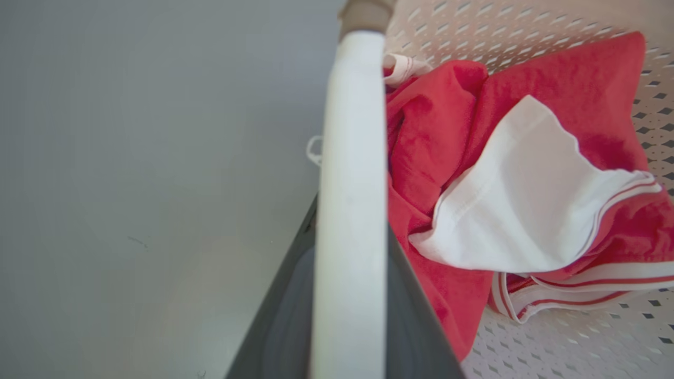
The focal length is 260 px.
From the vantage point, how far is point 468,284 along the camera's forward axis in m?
0.16

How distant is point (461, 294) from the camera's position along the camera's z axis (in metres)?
0.16

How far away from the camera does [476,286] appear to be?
160 millimetres
